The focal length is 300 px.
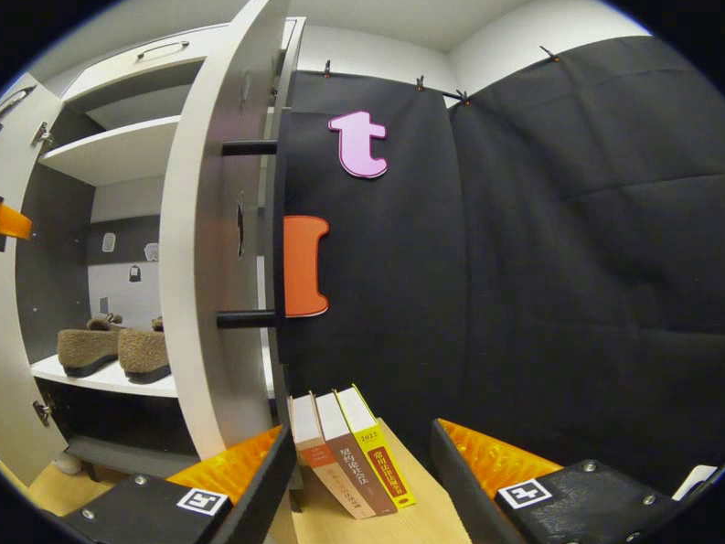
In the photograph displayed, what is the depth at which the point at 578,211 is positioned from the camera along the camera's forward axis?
601mm

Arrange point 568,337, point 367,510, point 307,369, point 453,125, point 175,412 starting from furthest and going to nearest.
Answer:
point 453,125, point 307,369, point 568,337, point 175,412, point 367,510

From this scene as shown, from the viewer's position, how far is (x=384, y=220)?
933 millimetres

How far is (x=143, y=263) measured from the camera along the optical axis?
562 mm

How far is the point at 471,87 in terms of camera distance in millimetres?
1004

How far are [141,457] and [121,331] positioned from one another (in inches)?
11.25

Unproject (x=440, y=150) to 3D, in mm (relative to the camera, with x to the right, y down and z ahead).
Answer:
(296, -530, 997)

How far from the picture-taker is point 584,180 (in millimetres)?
568

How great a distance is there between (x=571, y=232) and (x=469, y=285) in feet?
1.397

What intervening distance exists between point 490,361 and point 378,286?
46.4 centimetres

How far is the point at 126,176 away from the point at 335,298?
2.406 ft

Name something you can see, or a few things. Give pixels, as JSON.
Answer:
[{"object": "shoes", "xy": [108, 349]}]

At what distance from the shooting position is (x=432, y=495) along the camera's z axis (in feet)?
1.379

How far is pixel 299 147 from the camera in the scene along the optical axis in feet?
2.920

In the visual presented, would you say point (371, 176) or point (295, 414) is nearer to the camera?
point (295, 414)

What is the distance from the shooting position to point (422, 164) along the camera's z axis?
3.204 feet

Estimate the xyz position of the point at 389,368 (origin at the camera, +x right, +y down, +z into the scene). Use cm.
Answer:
(8.9, 35.9, 90.2)

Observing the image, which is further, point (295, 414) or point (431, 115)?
point (431, 115)
